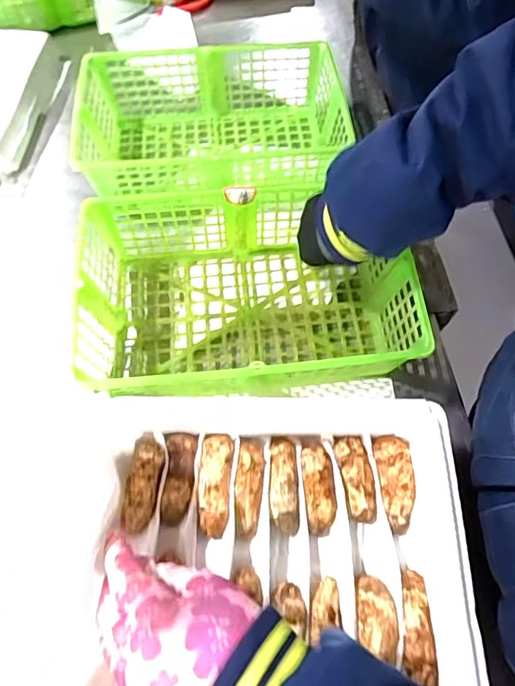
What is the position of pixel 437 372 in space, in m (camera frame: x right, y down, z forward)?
(0.208, 0.033, 0.535)

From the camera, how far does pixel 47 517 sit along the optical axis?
52.3 cm

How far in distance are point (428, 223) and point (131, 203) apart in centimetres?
31.3

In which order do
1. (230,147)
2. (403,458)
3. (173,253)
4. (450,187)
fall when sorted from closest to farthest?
(450,187), (403,458), (173,253), (230,147)

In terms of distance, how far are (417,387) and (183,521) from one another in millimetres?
295

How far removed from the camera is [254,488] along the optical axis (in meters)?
0.40

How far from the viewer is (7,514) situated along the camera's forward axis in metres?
0.52

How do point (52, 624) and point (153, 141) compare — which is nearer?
point (52, 624)

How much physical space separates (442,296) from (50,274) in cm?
50.1

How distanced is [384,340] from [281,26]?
640 millimetres

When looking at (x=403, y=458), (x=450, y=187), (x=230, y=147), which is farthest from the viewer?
(x=230, y=147)

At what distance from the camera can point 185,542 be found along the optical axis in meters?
0.39

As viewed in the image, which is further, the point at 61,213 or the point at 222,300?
the point at 61,213

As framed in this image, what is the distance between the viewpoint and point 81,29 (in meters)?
0.75

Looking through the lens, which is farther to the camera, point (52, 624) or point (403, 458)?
point (52, 624)

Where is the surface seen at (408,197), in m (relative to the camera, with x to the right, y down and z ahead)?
(0.126, -0.121, 0.374)

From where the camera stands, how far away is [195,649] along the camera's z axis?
0.871ft

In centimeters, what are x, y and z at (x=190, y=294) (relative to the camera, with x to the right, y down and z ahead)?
(-8.0, -6.0, 56.3)

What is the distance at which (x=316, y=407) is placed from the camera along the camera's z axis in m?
0.42

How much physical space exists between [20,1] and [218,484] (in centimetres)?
79.6

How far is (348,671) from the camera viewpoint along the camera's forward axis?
0.25m

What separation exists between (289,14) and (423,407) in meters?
0.76

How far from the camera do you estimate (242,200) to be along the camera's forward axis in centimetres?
50.7
